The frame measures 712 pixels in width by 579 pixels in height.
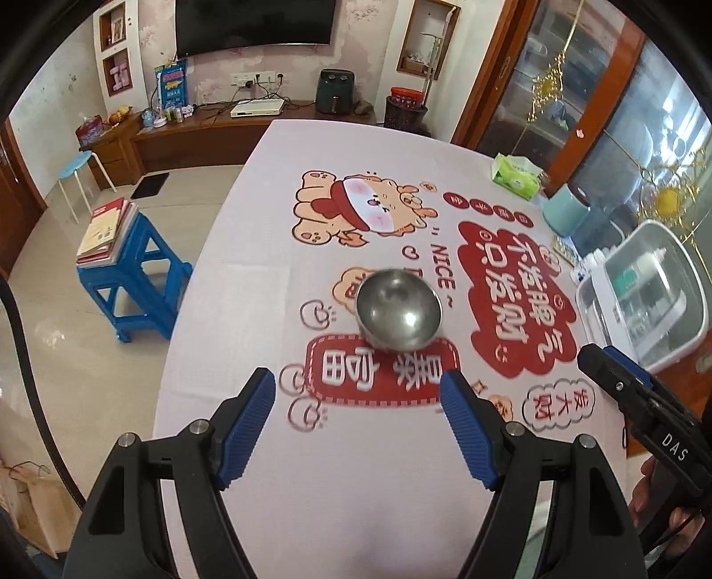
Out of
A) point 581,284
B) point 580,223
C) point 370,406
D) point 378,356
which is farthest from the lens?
point 580,223

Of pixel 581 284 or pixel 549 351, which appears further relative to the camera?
pixel 581 284

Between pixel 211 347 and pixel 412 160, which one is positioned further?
pixel 412 160

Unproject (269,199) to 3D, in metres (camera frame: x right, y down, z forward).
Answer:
(-0.159, -0.192, 0.464)

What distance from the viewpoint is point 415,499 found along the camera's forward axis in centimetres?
26.6

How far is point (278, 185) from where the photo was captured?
487mm

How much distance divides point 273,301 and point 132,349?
1.11 m

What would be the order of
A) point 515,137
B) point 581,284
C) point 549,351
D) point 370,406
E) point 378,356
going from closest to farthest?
1. point 370,406
2. point 378,356
3. point 549,351
4. point 581,284
5. point 515,137

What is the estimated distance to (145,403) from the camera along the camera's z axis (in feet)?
2.82

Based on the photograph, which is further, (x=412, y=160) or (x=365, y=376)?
(x=412, y=160)

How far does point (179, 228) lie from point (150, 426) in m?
1.09

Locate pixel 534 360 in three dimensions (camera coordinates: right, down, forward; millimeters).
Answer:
(304, 97, 385)

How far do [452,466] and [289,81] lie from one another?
216.5 centimetres

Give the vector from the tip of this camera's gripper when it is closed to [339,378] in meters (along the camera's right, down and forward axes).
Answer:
(-0.019, 0.059, 0.200)

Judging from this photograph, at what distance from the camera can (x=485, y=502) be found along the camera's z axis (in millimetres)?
266

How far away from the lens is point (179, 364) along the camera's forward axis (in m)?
0.30

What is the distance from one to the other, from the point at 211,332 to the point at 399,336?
0.25 meters

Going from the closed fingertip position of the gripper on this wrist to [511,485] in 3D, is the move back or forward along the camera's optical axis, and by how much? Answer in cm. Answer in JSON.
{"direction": "back", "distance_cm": 8.0}

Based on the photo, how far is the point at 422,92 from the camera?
132.3cm

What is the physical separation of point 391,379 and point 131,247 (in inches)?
36.71

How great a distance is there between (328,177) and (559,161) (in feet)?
2.45

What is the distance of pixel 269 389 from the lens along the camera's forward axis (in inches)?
4.34

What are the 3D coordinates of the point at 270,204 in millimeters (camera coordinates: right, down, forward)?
(-153, -178, 457)

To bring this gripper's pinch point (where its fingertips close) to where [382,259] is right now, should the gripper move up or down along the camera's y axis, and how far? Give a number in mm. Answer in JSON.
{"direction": "up", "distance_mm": 104}

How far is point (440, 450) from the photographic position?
30.1 centimetres

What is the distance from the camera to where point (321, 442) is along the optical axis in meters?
0.29

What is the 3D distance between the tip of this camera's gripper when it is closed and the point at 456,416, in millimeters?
54
